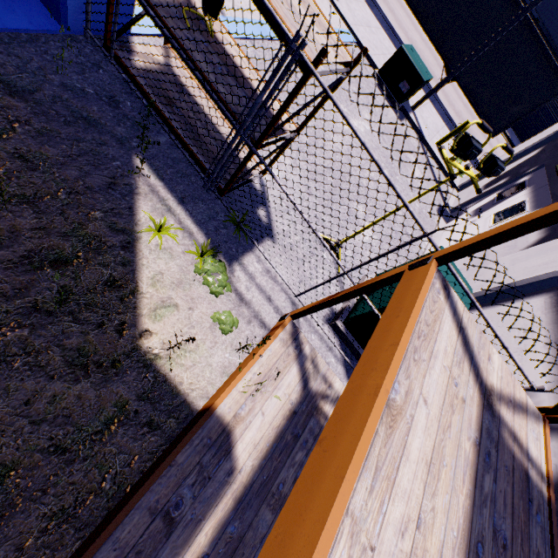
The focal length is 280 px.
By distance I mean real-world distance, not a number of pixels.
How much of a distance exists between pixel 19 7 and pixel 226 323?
4516 millimetres

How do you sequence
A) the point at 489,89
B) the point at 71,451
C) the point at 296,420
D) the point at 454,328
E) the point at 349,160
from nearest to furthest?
the point at 454,328, the point at 71,451, the point at 296,420, the point at 349,160, the point at 489,89

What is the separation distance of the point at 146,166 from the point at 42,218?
4.47ft

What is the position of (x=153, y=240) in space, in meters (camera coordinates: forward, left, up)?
(3.35, 1.50, 0.47)

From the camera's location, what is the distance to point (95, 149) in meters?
3.32

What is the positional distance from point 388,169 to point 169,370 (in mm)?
7700

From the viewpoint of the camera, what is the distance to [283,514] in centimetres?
117

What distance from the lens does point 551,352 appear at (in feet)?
10.1

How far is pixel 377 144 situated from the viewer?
8.09 metres

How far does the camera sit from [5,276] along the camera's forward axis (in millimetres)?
2475

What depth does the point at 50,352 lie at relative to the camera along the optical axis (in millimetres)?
2473

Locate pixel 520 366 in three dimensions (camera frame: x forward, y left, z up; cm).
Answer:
(283, -244, -89)

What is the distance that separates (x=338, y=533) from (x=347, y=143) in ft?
24.8

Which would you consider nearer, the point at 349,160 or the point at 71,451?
the point at 71,451

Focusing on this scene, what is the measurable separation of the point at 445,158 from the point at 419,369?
2.72 m

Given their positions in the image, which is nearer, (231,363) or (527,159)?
(231,363)

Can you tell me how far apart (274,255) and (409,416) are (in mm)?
3173

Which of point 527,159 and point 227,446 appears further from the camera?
point 527,159

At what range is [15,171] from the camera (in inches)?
110

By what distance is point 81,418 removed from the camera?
2.44 metres

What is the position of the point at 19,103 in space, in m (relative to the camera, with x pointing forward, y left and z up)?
(3.02, 2.81, 1.90)

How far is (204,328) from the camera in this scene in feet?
11.0

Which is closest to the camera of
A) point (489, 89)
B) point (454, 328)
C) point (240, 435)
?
point (454, 328)
